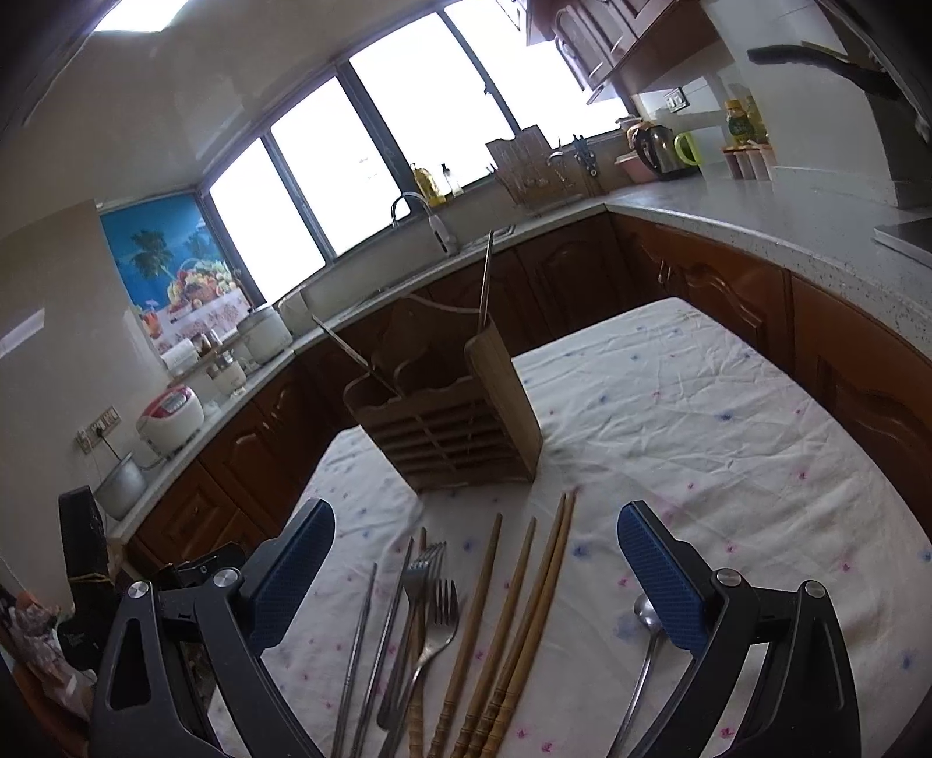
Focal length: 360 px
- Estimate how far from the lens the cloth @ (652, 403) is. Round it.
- 0.32 metres
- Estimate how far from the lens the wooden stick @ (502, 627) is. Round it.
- 0.20 metres
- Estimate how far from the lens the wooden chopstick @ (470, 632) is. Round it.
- 0.21 metres
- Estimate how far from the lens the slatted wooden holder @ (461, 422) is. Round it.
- 0.30 metres
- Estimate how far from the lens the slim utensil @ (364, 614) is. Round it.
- 0.26 metres
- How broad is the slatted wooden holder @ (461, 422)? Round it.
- 0.15 metres
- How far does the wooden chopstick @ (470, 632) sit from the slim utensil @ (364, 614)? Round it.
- 0.11 metres
